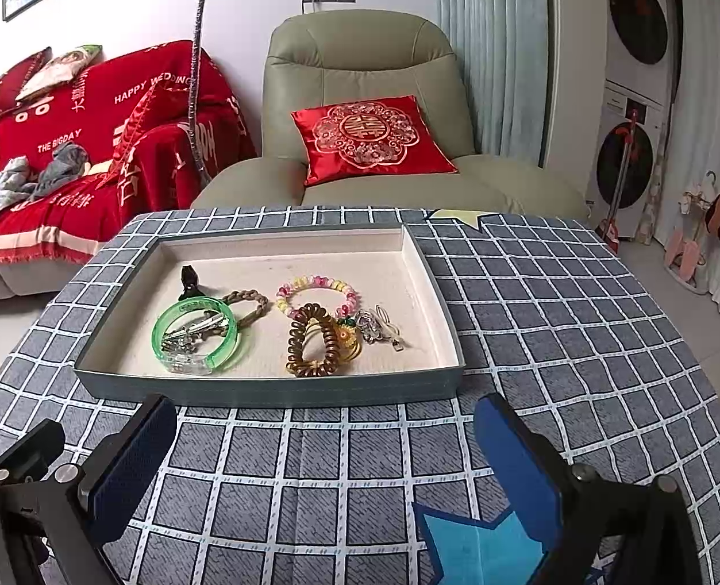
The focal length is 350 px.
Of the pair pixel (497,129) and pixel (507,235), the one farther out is pixel (497,129).
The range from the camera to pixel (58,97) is 1031 mm.
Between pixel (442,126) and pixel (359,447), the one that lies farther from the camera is pixel (442,126).
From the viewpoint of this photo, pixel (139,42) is 1186 mm away.
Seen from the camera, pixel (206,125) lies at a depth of 1065 mm.
